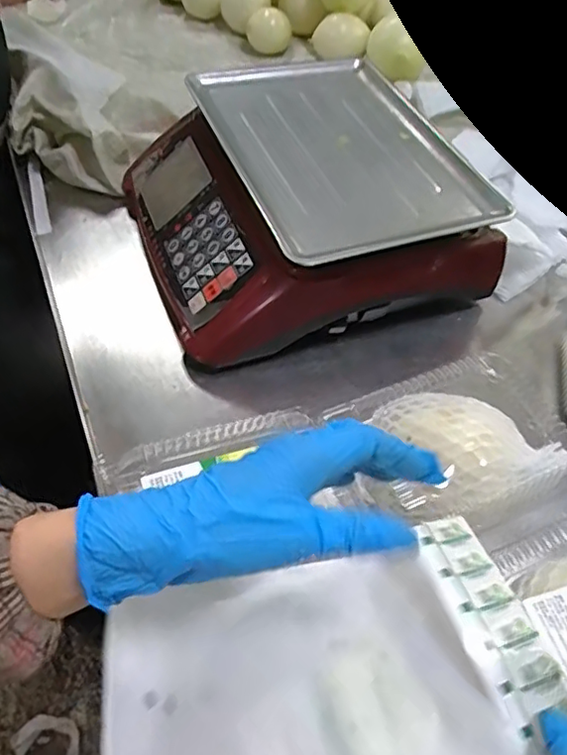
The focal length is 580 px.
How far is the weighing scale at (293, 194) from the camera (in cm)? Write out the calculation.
Edge pixels: (160, 298), (511, 203)
Real size ≈ 40.5 cm
Apparent size = √((511 - 160)² + (298 - 203)²) = 364 px
Depth = focal length · real size / apparent size = 580 · 40.5 / 364 = 64.5 cm
